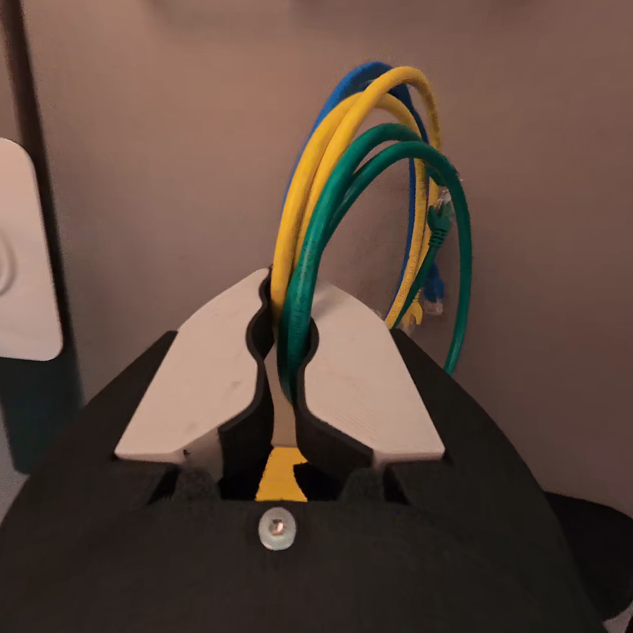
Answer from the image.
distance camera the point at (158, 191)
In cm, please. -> 28.2
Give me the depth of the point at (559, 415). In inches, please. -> 12.3
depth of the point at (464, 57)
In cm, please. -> 23.6
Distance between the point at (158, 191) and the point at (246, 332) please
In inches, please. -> 10.1
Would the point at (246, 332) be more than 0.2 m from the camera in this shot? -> nope
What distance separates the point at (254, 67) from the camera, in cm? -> 24.7
